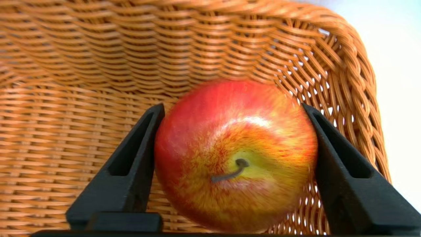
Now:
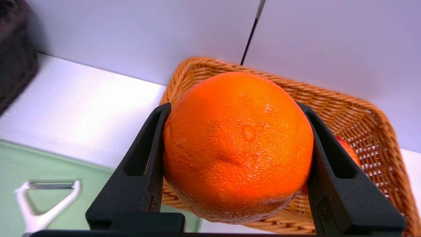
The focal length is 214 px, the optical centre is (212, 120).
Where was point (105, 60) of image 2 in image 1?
out of view
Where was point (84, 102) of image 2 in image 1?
out of view
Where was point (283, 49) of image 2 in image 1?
out of view
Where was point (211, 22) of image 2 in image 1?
out of view
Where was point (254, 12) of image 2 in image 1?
out of view
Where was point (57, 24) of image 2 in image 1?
out of view
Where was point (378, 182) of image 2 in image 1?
hidden
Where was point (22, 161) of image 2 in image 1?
out of view
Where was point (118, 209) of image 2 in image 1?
on the gripper
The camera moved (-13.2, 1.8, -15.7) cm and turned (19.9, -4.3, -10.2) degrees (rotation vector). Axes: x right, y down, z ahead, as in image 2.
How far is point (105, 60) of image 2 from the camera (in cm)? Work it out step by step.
In image 1: out of view, so can't triangulate
Estimated depth ≈ 34.8 cm
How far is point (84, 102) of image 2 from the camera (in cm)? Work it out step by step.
In image 1: out of view, so can't triangulate
Estimated depth ≈ 33.1 cm
